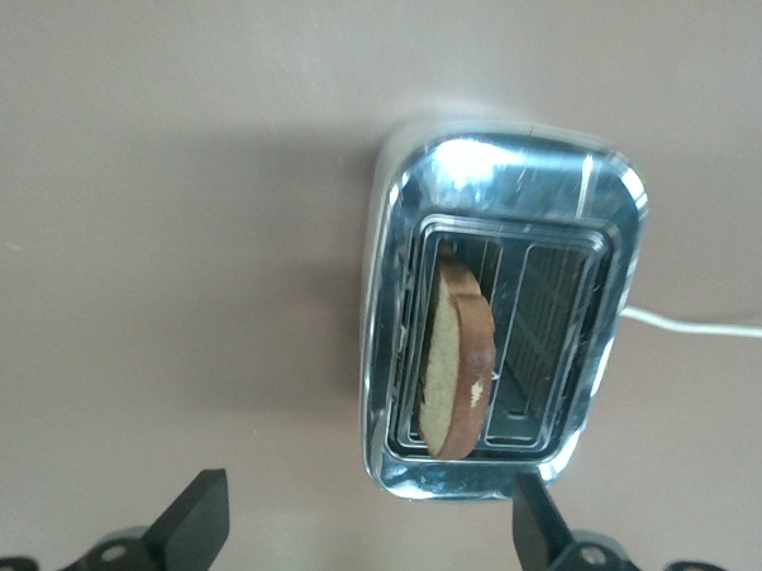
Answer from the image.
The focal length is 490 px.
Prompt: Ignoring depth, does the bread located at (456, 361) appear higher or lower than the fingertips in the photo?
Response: In the photo, the bread located at (456, 361) appears higher than the fingertips.

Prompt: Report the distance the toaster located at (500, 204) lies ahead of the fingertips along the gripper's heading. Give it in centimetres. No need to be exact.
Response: About 11 centimetres.

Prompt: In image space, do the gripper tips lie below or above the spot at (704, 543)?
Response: In the frame, the gripper tips are above the spot at (704, 543).

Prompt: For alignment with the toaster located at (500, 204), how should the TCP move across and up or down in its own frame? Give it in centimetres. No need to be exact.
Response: In gripper coordinates, pointing the fingers straight at the toaster located at (500, 204) calls for a shift of 6 centimetres right and 10 centimetres up.

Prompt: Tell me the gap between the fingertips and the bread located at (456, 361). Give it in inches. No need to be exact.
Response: The fingertips are 4 inches from the bread located at (456, 361).

